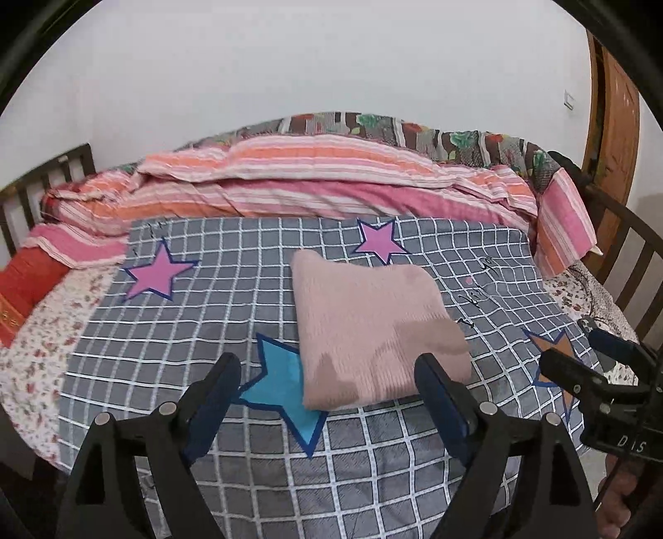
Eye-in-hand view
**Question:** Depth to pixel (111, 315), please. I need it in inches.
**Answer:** 13.1 inches

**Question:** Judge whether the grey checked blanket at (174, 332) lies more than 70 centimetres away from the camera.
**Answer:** no

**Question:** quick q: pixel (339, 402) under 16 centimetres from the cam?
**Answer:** no

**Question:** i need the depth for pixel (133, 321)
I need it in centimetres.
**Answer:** 33.2 centimetres

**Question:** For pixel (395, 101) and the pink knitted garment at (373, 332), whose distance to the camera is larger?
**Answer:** pixel (395, 101)

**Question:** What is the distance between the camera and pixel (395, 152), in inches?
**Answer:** 21.4 inches

